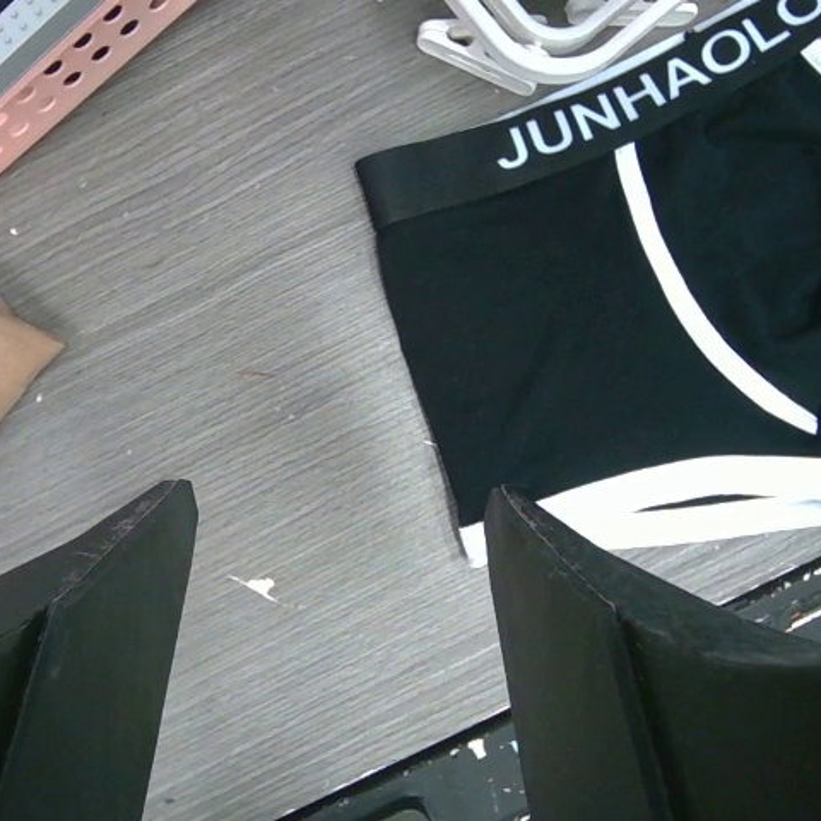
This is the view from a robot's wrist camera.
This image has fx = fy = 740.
To push the underwear seen at x=727, y=264 out of the shot without it ever being centred, should the camera turn left or right? Left.
Starting at the middle of the photo, does the path to the underwear seen at x=727, y=264 head towards or away from the left border? Away from.
